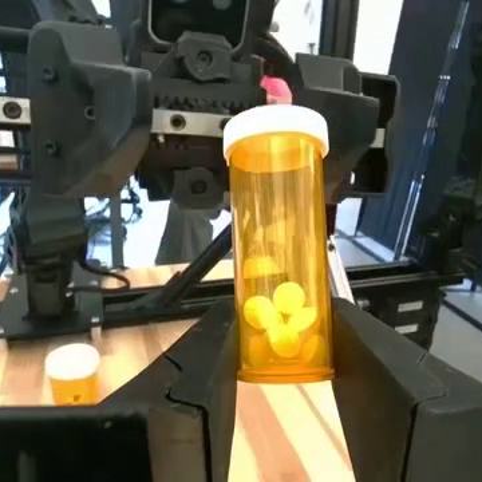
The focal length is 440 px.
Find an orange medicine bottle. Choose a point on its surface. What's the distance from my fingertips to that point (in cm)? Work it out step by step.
Where the fingertips would meet: pixel (279, 320), depth ≈ 11.0 cm
Orange medicine bottle: pixel (275, 134), depth ≈ 9.7 cm
Forward = object depth - fingertip depth = 9.7 - 11.0 = -1.3 cm
Right of the fingertips ≈ -0.2 cm
Down from the fingertips ≈ -4.4 cm
Distance = √(forward² + right² + down²) = √((-1.3)² + (-0.2)² + (-4.4)²) = 4.6 cm
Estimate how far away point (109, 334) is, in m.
0.55
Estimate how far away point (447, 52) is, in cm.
261.8
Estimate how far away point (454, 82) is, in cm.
258.3
